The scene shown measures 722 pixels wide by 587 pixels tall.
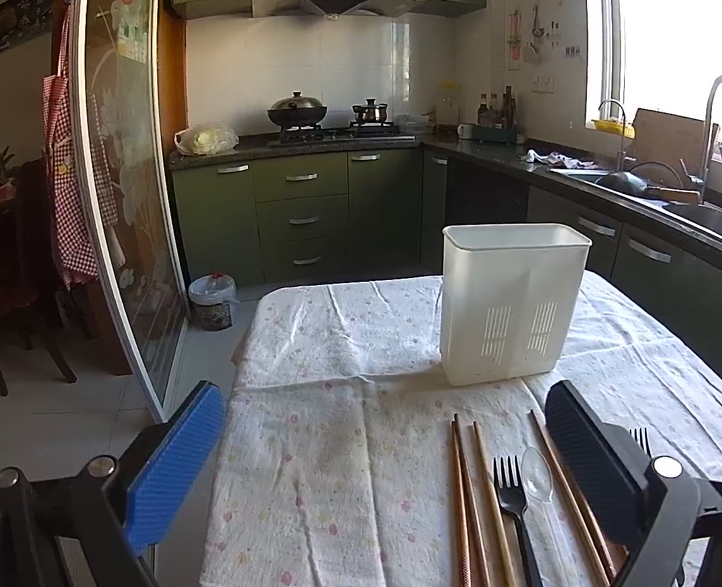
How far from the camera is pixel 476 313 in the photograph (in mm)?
358

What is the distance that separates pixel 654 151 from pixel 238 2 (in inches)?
83.64

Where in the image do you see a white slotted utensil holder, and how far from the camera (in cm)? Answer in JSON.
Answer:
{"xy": [514, 303], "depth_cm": 35.5}

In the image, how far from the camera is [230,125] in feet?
7.005

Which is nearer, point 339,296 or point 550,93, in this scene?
point 339,296

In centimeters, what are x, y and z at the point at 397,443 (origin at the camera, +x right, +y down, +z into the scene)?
(3.2, 13.8, 33.9)

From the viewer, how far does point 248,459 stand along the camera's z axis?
0.322 meters

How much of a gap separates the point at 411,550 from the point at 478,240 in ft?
0.974

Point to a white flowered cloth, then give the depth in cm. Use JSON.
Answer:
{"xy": [337, 496], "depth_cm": 28.8}

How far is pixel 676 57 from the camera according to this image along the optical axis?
94.8cm

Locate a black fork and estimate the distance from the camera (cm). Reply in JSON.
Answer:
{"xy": [520, 534], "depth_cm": 23.5}

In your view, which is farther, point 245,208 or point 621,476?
point 245,208

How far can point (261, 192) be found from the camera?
1841 mm

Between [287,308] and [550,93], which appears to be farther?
[550,93]

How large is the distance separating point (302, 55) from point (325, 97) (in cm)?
31.8

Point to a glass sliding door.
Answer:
(129, 180)

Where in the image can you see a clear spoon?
(539, 477)

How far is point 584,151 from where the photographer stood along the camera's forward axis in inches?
58.92

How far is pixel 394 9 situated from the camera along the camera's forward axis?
1.889 m

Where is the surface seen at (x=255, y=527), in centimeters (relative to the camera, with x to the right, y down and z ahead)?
(-8.5, 18.4, 25.8)

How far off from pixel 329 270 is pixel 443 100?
1375 mm

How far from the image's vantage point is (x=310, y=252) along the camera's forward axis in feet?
6.791
